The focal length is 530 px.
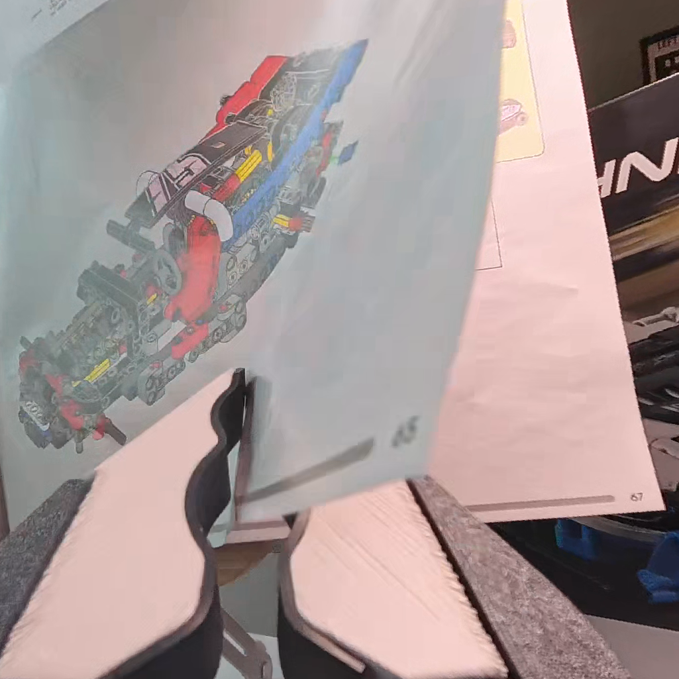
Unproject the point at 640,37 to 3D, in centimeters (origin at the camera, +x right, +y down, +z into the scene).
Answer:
(10.8, -10.9, 24.7)

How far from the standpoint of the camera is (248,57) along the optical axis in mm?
199

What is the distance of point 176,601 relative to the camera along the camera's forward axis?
6.5 cm

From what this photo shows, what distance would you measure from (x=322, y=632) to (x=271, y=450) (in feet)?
0.164

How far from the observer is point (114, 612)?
62 mm

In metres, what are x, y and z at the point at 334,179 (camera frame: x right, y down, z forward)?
(-0.004, -0.047, 0.177)

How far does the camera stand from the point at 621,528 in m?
0.287

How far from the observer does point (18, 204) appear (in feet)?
0.734

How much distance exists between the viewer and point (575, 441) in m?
0.181

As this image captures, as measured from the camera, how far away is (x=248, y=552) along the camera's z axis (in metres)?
0.164

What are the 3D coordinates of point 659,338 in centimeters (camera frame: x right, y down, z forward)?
(13.0, 0.4, 25.3)

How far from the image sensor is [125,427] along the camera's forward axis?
0.173 meters

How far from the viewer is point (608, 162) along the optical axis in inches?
9.70
